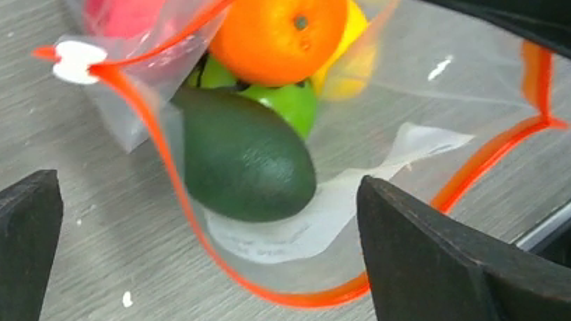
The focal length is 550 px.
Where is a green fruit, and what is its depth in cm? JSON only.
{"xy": [248, 161], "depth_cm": 25.7}
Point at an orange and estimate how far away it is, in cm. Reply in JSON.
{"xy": [282, 28], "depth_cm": 25.8}
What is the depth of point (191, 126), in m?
0.267
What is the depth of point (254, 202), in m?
0.258
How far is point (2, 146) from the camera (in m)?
0.344
